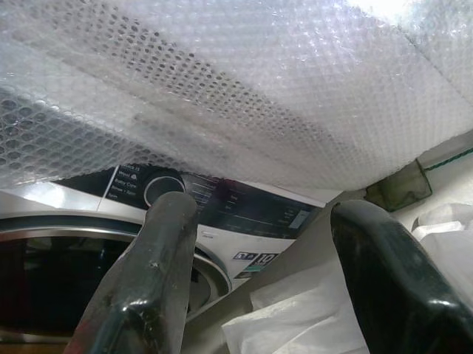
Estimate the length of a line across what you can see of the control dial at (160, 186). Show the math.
Physical size ≈ 4.7 cm
Endpoints: (144, 194), (180, 178)
Size in the image = √((180 - 144)² + (194 - 178)²) = 39 px
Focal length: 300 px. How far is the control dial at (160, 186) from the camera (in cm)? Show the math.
Depth = focal length × physical size / size in the image = 300 × 4.7 / 39 = 36.2 cm
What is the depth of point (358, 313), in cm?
8.0
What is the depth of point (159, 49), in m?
0.224
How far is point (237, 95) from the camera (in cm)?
26.3
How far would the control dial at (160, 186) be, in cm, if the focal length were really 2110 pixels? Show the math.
Depth = focal length × physical size / size in the image = 2110 × 4.7 / 39 = 254.3 cm
